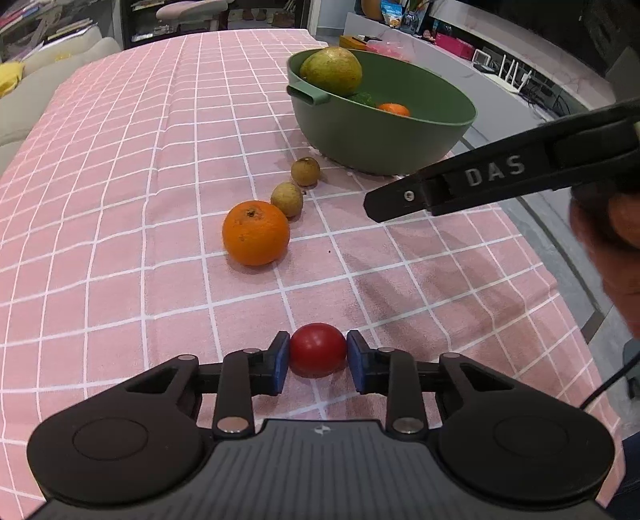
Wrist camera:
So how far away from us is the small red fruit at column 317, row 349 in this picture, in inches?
5.4 inches

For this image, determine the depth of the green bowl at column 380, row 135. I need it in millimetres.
211 millimetres

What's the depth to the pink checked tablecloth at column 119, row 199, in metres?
0.215 metres

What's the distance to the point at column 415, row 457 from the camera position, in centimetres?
4.9 centimetres

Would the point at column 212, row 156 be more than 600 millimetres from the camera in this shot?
No

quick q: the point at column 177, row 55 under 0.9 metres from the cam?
Yes

